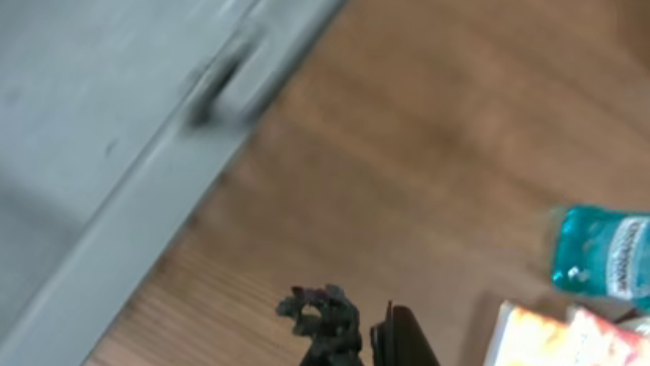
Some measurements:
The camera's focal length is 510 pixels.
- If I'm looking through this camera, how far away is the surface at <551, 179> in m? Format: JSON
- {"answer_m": 0.431}
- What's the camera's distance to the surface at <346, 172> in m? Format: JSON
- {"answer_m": 0.406}
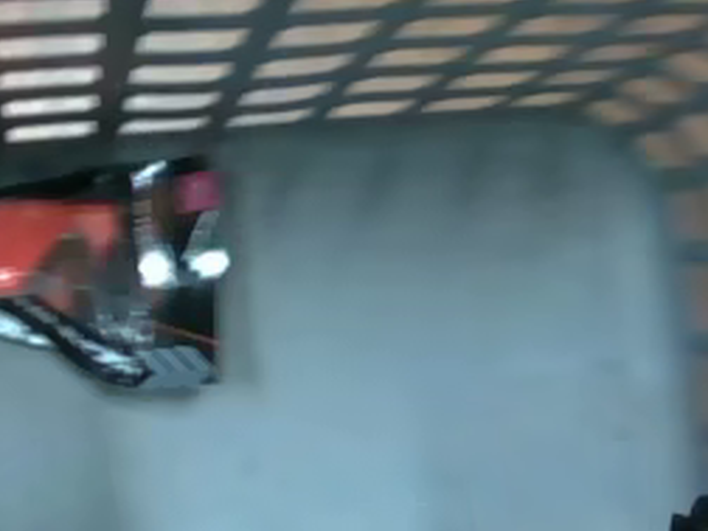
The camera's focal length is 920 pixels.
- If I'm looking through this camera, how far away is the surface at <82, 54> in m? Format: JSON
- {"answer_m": 0.226}
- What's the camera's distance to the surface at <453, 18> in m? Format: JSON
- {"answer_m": 0.248}
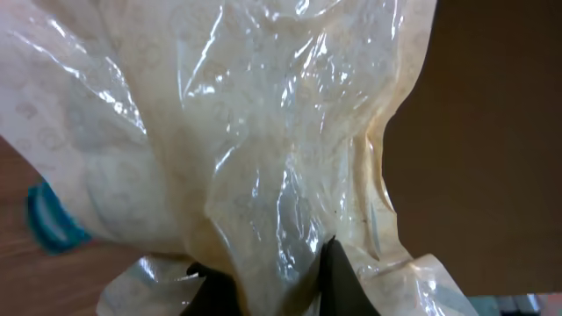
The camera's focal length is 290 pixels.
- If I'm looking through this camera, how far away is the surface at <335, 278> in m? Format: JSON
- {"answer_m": 0.072}
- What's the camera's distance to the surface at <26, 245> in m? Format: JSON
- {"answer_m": 0.306}
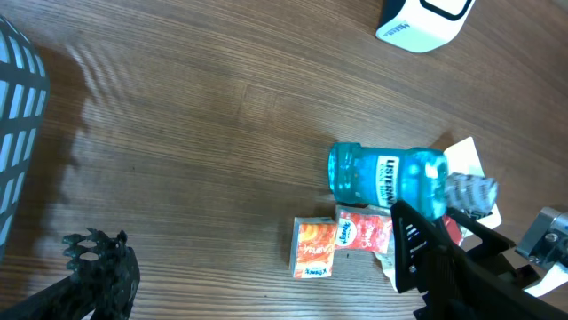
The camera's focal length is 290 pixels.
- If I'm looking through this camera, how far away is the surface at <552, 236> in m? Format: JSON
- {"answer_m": 0.188}
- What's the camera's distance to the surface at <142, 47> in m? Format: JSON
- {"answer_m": 0.285}
